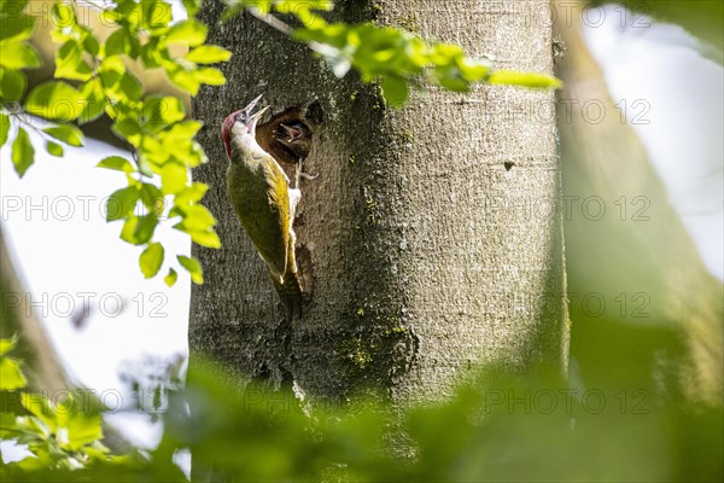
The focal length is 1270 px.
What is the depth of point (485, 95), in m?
1.61
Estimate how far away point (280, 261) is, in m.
1.61
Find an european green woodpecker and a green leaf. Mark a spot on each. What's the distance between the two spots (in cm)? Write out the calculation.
European green woodpecker: at (264, 202), depth ~ 172.7 cm
Green leaf: at (524, 79), depth ~ 120.9 cm
Difference across the image ~ 30.5 cm
Depth difference = 172.7 - 120.9 = 51.8 cm
Distance = sqrt(difference across the image**2 + depth difference**2) = sqrt(30.5**2 + 51.8**2) = 60.1 cm
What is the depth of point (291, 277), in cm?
159.4
